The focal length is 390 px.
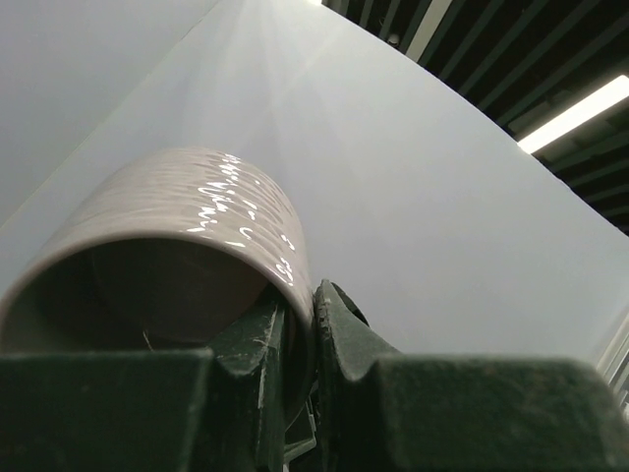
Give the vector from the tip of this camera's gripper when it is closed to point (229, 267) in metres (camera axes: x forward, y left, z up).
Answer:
(0.029, 0.034, 0.005)

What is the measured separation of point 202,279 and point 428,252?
58.6 cm

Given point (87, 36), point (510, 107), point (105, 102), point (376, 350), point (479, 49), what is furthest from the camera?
point (510, 107)

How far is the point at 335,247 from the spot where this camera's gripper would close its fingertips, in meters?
0.546

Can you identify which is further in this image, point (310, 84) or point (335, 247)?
point (310, 84)

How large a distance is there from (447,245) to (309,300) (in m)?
0.637

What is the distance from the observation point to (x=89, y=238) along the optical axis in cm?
9.5

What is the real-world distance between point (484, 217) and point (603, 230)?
0.758 feet

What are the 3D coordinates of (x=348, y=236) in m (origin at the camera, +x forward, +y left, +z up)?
(0.697, -0.074, 0.004)

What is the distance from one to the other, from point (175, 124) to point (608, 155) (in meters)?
2.567

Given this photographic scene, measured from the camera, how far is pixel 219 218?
0.111 metres

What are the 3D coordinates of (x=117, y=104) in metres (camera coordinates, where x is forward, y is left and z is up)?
(0.764, 0.380, 0.268)

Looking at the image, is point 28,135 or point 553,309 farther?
point 553,309

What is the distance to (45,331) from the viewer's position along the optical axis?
12.9cm

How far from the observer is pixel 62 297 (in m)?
0.139

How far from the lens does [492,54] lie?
2295 mm

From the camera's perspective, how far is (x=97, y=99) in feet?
2.374

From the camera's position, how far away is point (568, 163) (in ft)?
8.273

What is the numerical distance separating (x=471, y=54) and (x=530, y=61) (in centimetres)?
39.9

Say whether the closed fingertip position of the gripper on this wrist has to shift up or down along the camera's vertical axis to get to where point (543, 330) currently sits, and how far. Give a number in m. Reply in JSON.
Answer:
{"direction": "down", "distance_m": 0.147}

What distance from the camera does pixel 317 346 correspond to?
0.378 feet

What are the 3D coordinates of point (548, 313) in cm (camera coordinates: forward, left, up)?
(69.1, -43.8, -13.5)

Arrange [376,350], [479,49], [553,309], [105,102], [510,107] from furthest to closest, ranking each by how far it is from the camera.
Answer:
[510,107] → [479,49] → [105,102] → [553,309] → [376,350]

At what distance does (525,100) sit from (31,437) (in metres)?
2.899

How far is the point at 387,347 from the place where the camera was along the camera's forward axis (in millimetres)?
81

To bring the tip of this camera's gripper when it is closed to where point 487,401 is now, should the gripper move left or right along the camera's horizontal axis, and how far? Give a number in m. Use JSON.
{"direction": "right", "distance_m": 0.017}

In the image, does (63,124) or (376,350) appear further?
(63,124)
